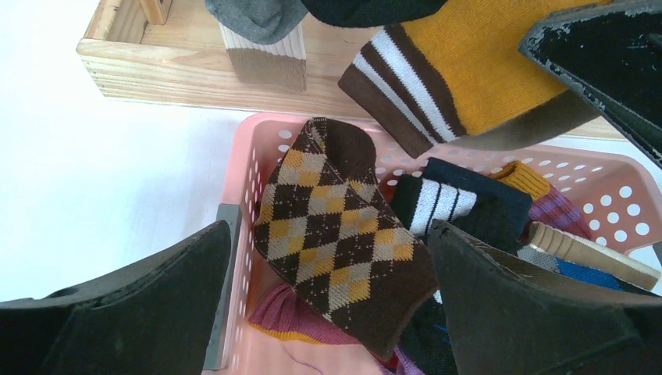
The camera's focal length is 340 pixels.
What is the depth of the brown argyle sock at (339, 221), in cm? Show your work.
Physical span: about 12.0 cm
Endpoints: (273, 172), (434, 291)
Span in pixels = sqrt((434 - 273)^2 + (291 - 172)^2) = 200 px
Depth = focal length * physical span / span in pixels = 340 * 12.0 / 200 = 20.4 cm
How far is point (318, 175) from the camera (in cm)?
21.3
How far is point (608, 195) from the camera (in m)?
0.255
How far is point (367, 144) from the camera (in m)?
0.223
